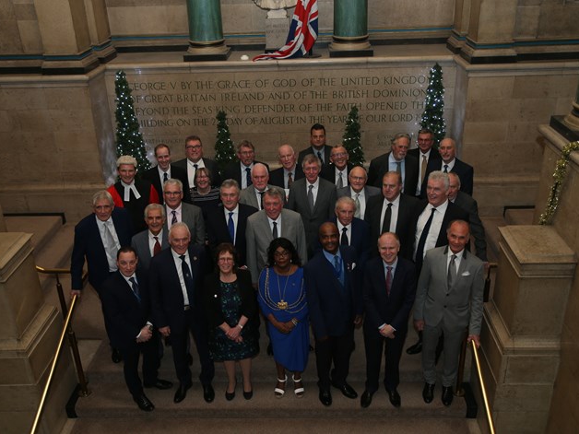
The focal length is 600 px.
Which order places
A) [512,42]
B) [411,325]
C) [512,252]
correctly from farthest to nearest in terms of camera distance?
[512,42] → [411,325] → [512,252]

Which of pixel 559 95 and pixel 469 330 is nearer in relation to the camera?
pixel 469 330

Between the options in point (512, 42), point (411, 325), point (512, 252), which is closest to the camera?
point (512, 252)

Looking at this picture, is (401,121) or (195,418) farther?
(401,121)

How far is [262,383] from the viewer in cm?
667

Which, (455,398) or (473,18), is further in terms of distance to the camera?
(473,18)

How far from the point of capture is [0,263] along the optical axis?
18.3 ft

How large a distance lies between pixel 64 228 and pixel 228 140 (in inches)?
125

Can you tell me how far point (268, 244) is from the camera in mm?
6250

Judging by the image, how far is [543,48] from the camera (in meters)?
10.1

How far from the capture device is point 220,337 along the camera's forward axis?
5941mm

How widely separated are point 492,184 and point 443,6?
12.0 feet

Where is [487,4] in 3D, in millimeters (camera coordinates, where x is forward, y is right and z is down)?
(9672, 3179, -3423)

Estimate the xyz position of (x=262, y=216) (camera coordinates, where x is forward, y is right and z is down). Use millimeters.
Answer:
(6230, -282, -10)

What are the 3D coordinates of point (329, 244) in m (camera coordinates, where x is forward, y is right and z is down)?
(5.46, 0.36, 0.25)

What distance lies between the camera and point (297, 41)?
10.6 m

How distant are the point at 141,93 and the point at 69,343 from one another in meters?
5.50

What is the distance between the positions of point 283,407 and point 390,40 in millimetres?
7863

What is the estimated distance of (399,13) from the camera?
11.5 meters

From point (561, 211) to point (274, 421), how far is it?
3613 mm

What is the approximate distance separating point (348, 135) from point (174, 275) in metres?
5.43

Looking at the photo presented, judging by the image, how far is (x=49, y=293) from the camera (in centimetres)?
862

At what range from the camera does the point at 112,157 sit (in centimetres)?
1089
